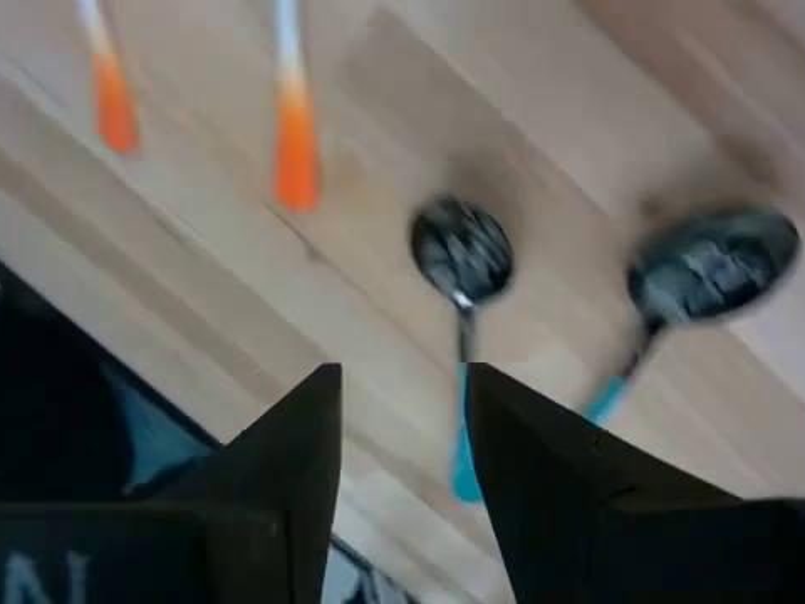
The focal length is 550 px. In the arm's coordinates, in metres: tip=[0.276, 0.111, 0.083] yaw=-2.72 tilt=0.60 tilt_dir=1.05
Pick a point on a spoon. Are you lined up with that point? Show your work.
Spoon: at (462, 250)
Where the gripper would land if lowered straight down: (531, 206)
Error right in the picture ≈ -0.016 m
Error up in the picture ≈ -0.013 m
Picture right, in the arm's axes = (cos(yaw), sin(yaw)) = (cos(-2.72), sin(-2.72)) = (-0.912, -0.409)
Picture up, in the arm's axes = (-sin(yaw), cos(yaw)) = (0.409, -0.912)
Move = error right × picture right + error up × picture up = -0.016 × (-0.912, -0.409) + (-0.013) × (0.409, -0.912) = (0.009, 0.018) m
Goal = tip + move = (0.276, 0.111) + (0.009, 0.018) = (0.285, 0.129) m
Length of the move = √(0.009² + 0.018²) = 0.02012 m
Lined up (within 0.02 m)? 0.02012 ≥ 0.02, so no
